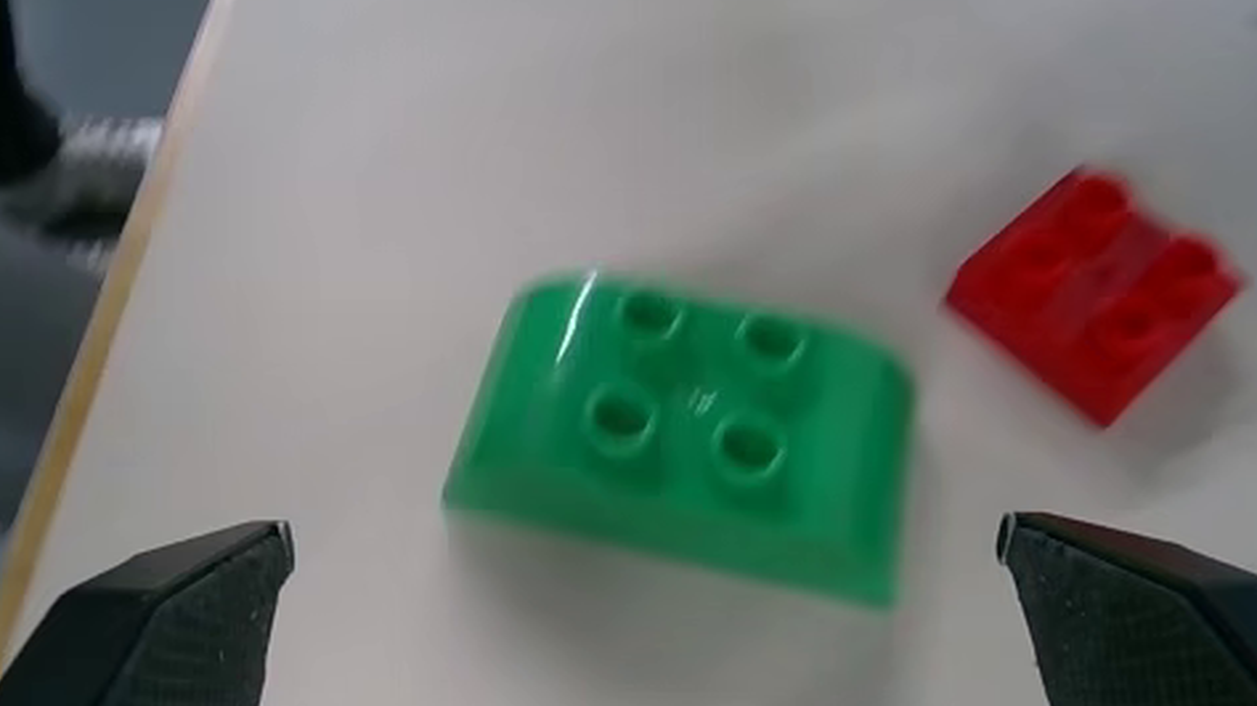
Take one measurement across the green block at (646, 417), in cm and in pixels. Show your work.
Actual size ≈ 6.2 cm
Edge pixels: (483, 380), (902, 477)
Apparent size = √((902 - 483)² + (477 - 380)²) = 430 px
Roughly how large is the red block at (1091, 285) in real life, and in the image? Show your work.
Actual size ≈ 3.3 cm
Edge pixels: (1019, 216), (1170, 360)
Apparent size = √((1170 - 1019)² + (360 - 216)²) = 209 px
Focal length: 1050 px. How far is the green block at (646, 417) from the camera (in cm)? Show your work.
Depth = focal length · actual size / apparent size = 1050 · 6.2 / 430 = 15.1 cm
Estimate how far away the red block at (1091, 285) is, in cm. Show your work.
Depth = focal length · actual size / apparent size = 1050 · 3.3 / 209 = 16.6 cm
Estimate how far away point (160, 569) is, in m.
0.082
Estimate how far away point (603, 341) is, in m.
0.150
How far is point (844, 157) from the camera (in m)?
0.193
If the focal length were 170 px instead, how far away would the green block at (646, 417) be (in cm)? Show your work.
Depth = focal length · actual size / apparent size = 170 · 6.2 / 430 = 2.5 cm
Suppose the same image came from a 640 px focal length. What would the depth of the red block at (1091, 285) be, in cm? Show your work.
Depth = focal length · actual size / apparent size = 640 · 3.3 / 209 = 10.1 cm
